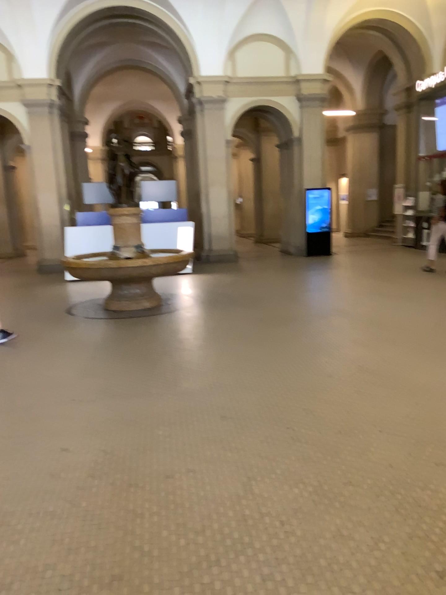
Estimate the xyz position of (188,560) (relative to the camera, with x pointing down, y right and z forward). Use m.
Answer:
(1.10, -0.15, 2.05)

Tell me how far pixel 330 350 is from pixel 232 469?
2.25 m

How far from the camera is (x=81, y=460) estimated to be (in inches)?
114

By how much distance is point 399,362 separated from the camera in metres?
4.29

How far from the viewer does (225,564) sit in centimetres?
201

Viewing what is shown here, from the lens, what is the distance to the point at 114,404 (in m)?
3.71

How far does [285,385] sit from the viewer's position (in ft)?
12.9

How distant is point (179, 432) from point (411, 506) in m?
1.48

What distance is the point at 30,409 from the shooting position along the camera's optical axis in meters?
3.69

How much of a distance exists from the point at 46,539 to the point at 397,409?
232cm

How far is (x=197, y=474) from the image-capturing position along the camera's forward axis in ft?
8.84

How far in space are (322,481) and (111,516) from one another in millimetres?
1076

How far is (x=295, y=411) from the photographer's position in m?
3.45

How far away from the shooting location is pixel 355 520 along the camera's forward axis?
2240 millimetres

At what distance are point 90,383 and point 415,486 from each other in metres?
2.71

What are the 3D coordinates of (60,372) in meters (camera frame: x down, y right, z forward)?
(0.70, -1.49, 4.51)

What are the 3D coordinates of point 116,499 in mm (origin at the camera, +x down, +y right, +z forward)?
(1029, -544, 2492)
